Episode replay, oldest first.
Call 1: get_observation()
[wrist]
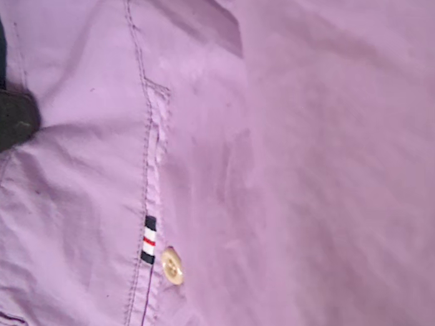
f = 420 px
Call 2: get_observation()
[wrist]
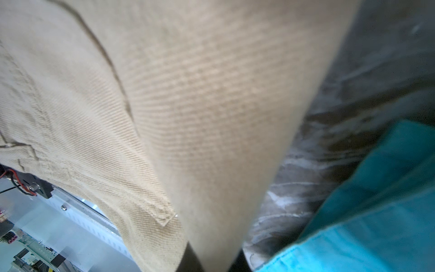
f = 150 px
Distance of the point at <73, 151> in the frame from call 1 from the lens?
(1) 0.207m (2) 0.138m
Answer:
(1)
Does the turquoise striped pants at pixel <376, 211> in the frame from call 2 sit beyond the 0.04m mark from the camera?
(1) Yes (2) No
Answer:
(1)
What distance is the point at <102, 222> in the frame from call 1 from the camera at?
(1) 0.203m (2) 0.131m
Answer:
(1)
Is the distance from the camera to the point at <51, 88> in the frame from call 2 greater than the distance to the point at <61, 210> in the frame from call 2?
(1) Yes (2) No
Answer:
(2)
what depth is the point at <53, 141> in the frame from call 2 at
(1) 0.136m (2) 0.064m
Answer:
(1)
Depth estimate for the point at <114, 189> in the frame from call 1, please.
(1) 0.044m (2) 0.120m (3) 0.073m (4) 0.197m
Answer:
(4)
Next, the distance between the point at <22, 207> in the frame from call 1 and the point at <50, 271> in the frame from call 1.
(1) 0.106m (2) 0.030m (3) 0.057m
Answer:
(2)
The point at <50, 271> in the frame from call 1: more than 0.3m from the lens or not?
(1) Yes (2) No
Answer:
(2)
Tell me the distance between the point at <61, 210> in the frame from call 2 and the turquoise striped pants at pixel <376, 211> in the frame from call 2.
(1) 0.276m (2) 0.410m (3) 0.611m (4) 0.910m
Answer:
(2)
